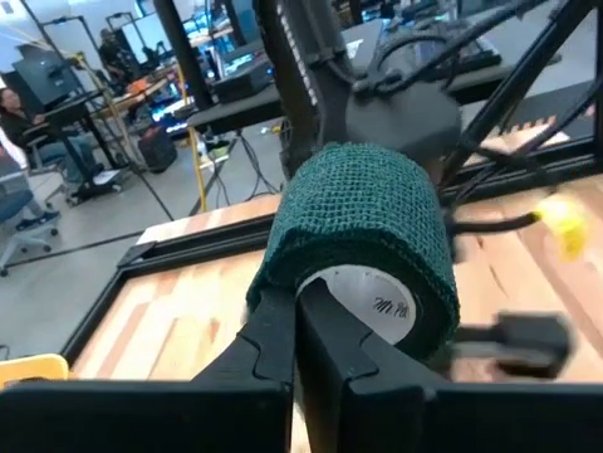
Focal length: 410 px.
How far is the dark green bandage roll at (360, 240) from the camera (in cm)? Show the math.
Physical size ~ 4.8 cm
Edges: (277, 216), (451, 268)
Apparent size = sqrt((451 - 277)**2 + (268 - 216)**2) = 182 px
Depth = focal length * physical size / apparent size = 410 * 4.8 / 182 = 10.8 cm
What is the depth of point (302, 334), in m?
0.085
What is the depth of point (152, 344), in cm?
56.0
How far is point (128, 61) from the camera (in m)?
4.712
